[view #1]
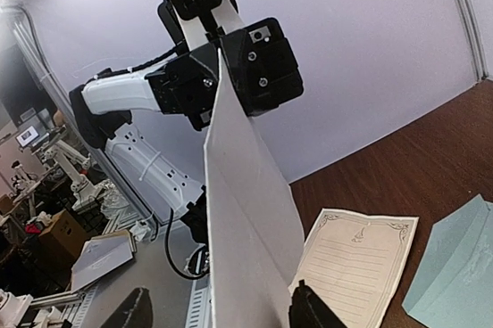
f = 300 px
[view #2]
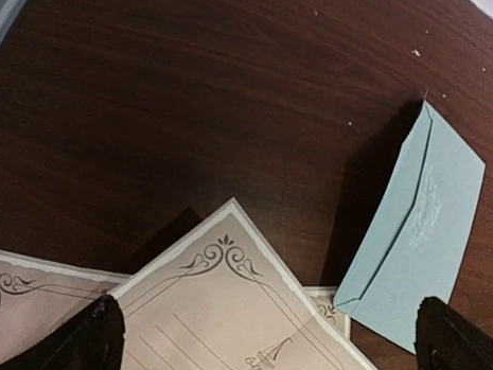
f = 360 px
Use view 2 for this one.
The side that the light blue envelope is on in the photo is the right.
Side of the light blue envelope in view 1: right.
